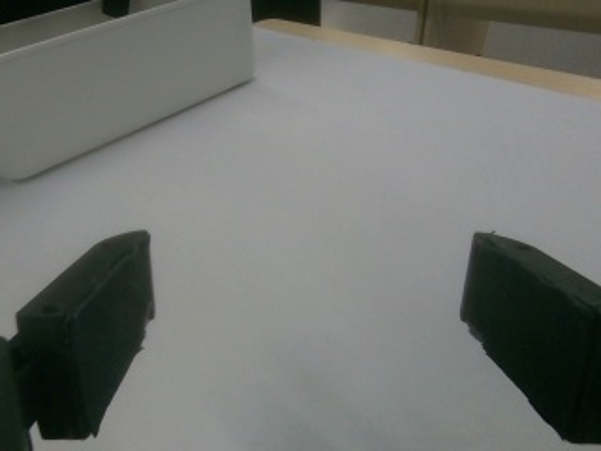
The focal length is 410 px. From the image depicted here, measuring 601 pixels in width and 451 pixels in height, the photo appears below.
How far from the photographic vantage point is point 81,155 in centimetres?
34.5

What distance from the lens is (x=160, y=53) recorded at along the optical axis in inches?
13.60

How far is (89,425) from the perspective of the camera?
6.4 cm

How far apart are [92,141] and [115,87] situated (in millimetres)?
51

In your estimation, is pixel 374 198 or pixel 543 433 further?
pixel 374 198

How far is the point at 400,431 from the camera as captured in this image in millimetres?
166

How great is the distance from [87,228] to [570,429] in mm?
277

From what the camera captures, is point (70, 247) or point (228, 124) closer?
point (70, 247)

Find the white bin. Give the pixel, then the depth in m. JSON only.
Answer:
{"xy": [106, 77], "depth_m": 0.323}

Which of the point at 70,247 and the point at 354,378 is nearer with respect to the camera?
the point at 354,378

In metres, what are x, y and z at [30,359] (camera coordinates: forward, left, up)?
(0.061, 0.042, -0.021)

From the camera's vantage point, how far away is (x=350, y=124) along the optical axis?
1.160ft

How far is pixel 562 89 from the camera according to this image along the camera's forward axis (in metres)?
0.391

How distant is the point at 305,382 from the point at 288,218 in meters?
0.112

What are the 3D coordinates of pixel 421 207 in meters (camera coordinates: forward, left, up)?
(0.267, -0.077, 0.011)

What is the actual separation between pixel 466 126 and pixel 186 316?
0.263 metres

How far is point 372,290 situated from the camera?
22.0cm

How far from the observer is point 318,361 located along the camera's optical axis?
0.190m
